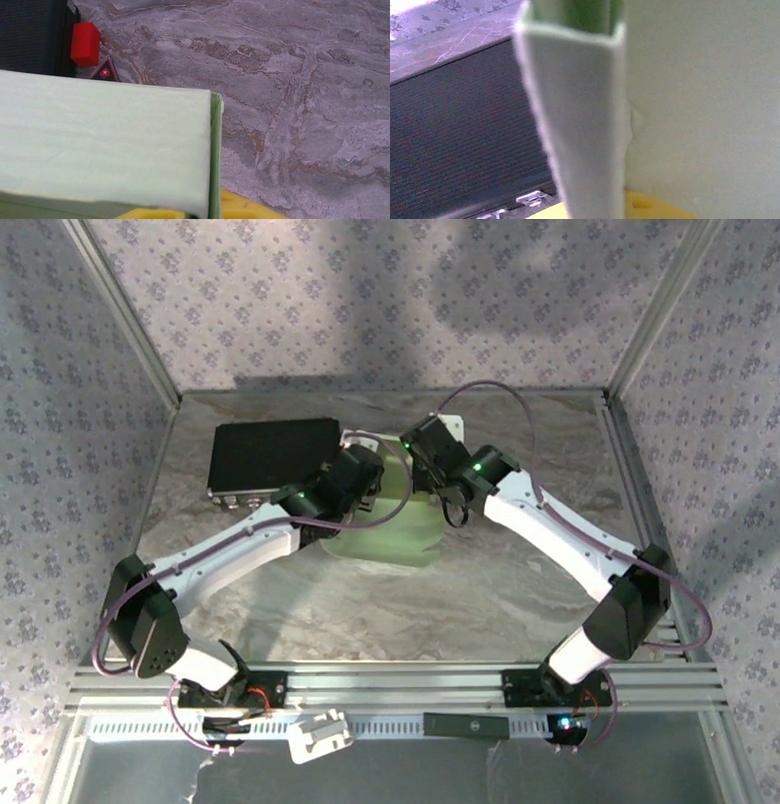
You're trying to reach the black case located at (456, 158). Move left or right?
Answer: left
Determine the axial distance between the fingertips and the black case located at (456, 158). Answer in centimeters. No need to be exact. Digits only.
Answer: 16
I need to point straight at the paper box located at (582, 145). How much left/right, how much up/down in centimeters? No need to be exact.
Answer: left 0, up 5
